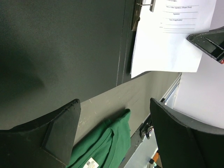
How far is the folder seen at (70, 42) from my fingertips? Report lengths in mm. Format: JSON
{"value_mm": 88}
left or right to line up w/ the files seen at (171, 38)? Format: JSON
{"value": "right"}
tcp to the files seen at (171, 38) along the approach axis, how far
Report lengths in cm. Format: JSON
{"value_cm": 20.9}
